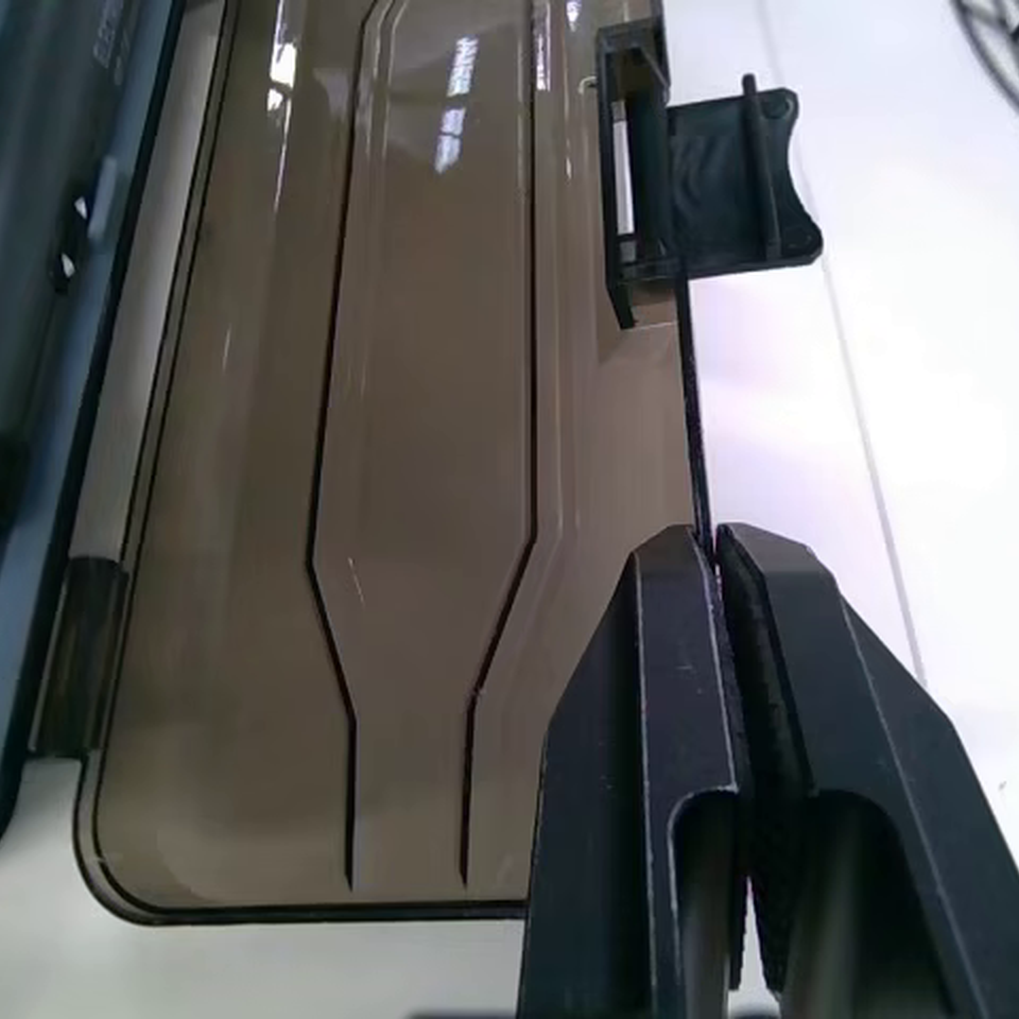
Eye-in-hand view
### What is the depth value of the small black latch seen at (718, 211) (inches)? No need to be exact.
around 5 in

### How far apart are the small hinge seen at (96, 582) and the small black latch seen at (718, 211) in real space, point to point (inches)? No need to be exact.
around 4 in

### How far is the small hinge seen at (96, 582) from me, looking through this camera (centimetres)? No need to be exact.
around 13 cm

